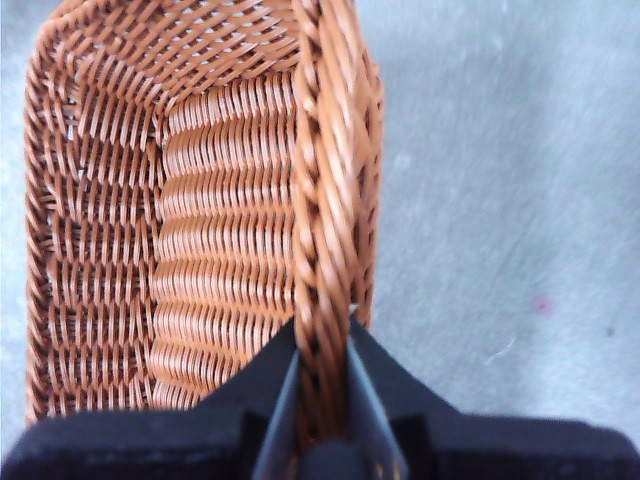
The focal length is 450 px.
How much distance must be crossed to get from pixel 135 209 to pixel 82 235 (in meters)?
0.031

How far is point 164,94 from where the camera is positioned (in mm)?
253

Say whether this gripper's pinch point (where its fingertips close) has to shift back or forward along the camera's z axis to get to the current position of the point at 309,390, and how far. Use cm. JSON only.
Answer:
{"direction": "back", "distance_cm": 3.0}

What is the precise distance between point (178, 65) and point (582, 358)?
0.894 feet

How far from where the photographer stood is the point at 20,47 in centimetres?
40.4

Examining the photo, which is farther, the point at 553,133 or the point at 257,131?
the point at 553,133

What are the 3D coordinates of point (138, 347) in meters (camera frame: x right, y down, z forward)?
(-0.101, 0.058, 0.242)

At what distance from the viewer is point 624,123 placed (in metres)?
0.275

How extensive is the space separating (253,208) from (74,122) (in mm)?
111

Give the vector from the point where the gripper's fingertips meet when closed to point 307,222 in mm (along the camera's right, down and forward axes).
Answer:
(-5, -30, -26)

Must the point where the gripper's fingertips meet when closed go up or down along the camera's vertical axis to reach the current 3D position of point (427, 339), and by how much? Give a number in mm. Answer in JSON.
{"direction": "down", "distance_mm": 37}

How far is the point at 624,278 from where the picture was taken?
0.853ft

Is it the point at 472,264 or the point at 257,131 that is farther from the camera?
the point at 472,264

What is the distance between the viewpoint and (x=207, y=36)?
21.0cm

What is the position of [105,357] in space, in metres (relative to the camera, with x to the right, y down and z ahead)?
(-0.114, 0.061, 0.233)

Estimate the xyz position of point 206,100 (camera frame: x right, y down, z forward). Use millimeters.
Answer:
(-65, -74, 243)

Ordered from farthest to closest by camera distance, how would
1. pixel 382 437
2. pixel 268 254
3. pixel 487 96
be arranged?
pixel 487 96 → pixel 268 254 → pixel 382 437

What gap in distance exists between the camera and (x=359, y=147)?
0.400 ft

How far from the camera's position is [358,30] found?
0.379 feet

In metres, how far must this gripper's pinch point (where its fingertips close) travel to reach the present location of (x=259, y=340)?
0.069

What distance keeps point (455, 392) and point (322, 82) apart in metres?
0.220

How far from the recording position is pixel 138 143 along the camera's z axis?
25.8 centimetres

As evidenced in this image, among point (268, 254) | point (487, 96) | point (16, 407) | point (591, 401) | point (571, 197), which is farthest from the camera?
point (16, 407)

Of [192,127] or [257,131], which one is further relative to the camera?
[192,127]

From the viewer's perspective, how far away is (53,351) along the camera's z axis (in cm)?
22.2

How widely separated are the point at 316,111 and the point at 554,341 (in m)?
0.221

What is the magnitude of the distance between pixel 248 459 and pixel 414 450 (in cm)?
2.5
